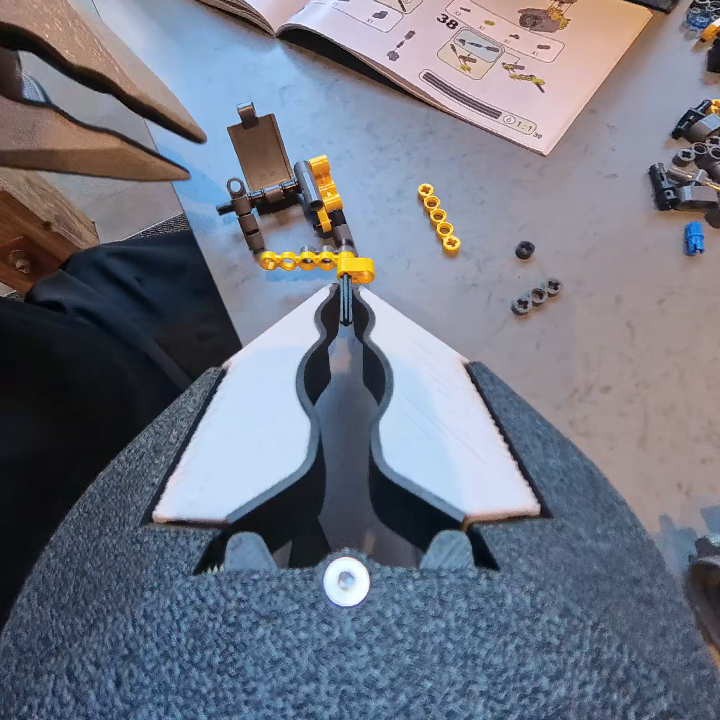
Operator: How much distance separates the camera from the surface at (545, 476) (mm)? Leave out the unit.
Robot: 73
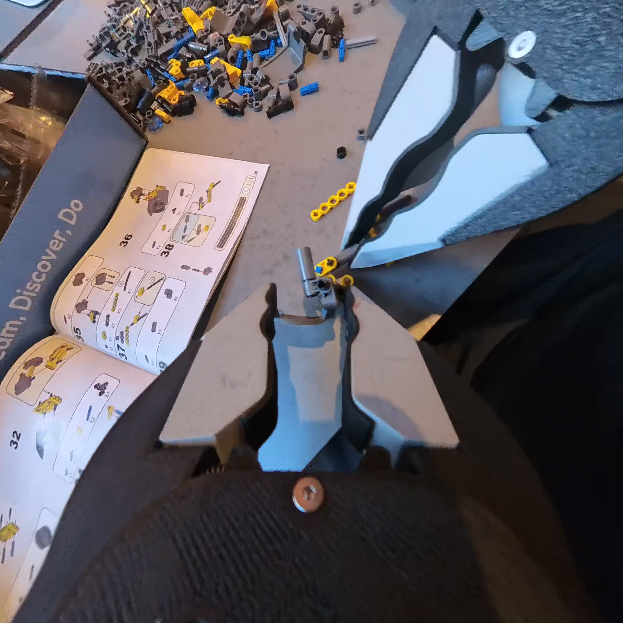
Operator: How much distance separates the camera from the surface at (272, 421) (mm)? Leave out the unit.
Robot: 76
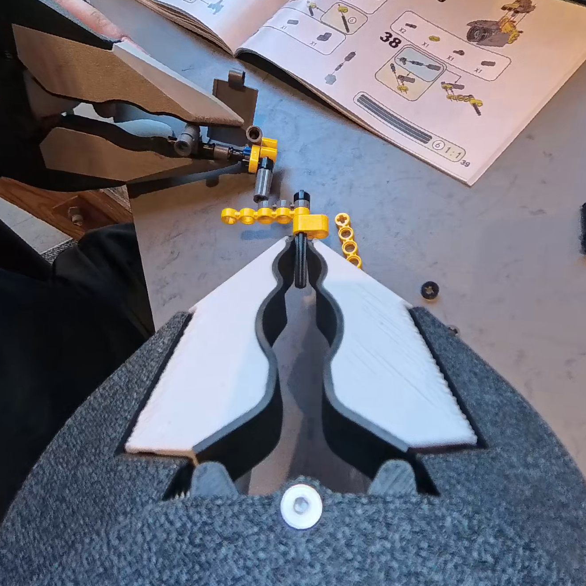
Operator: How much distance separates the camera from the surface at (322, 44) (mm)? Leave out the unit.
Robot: 206
